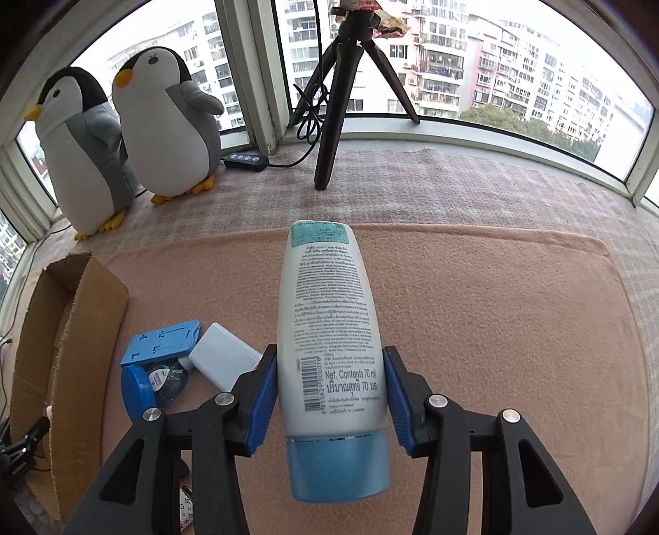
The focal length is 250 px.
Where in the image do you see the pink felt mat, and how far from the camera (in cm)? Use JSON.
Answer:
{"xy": [494, 329], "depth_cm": 16.0}

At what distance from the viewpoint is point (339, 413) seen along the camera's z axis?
0.09 metres

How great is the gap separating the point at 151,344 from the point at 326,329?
0.15m

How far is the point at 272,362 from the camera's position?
10.2 cm

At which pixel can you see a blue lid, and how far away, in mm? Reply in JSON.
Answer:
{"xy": [152, 387], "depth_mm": 134}

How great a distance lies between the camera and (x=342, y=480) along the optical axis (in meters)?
0.07

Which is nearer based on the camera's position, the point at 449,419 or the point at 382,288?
the point at 449,419

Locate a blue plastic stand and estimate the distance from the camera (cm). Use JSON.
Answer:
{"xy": [161, 341], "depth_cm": 16.2}

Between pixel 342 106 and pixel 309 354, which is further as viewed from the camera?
pixel 342 106

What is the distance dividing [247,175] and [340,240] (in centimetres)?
22.4

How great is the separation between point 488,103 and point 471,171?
6.24 inches

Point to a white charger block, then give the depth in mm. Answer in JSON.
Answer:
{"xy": [222, 362], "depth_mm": 142}

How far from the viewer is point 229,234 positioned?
0.23m

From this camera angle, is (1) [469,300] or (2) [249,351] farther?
(1) [469,300]

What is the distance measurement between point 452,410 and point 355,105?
1.223 feet

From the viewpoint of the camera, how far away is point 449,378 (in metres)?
0.15

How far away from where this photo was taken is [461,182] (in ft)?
0.83

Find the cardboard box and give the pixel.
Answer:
(82, 312)

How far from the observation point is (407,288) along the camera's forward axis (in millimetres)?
185

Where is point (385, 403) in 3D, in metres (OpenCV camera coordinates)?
(0.023, 0.049, 0.096)

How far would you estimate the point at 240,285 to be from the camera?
7.76 inches

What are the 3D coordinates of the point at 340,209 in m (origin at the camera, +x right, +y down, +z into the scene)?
(0.009, -0.073, 0.236)
